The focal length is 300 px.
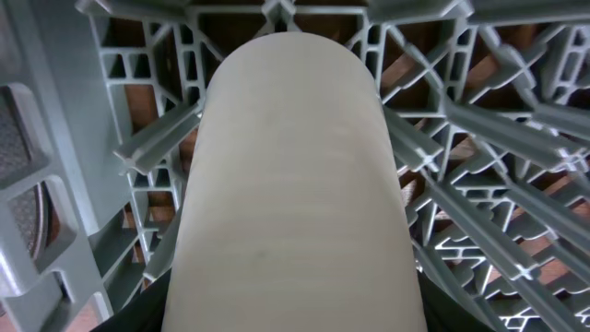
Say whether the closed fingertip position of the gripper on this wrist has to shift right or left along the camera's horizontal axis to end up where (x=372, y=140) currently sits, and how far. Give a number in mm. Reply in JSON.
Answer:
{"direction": "right", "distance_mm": 23}

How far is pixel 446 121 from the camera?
0.18 meters

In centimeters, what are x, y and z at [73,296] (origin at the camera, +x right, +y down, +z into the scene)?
(-10.6, 6.3, 14.3)

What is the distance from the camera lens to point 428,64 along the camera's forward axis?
167 millimetres

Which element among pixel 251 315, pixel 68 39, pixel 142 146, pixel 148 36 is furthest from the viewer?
pixel 148 36

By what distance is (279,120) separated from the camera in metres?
0.08

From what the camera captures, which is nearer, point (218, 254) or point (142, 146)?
point (218, 254)

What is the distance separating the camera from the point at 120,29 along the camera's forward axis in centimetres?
16.4

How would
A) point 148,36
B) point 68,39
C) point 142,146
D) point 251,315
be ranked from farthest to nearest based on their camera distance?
point 148,36
point 68,39
point 142,146
point 251,315

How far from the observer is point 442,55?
0.539 feet

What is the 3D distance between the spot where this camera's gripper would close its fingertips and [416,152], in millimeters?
61

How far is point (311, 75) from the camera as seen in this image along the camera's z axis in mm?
88

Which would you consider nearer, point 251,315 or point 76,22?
point 251,315

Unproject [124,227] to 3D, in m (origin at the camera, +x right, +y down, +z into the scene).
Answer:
(-0.118, 0.044, 0.209)

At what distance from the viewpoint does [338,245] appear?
6.4 cm

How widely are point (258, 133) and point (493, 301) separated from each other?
0.914 feet

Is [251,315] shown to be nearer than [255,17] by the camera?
Yes

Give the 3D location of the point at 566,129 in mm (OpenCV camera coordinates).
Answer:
(152, -20, 164)

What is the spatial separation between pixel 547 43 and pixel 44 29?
25.5 cm

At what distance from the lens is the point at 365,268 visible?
63mm

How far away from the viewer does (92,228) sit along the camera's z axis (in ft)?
0.50

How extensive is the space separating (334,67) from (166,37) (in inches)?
4.48

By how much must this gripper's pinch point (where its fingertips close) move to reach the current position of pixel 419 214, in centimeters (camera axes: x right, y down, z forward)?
(9.3, 0.1, 12.1)

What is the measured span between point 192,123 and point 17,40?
7.0 centimetres

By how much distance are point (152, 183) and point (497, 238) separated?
0.20 metres

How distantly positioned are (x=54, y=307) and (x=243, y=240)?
132mm

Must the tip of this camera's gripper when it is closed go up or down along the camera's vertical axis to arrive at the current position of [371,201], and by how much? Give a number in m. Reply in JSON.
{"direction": "up", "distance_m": 0.026}
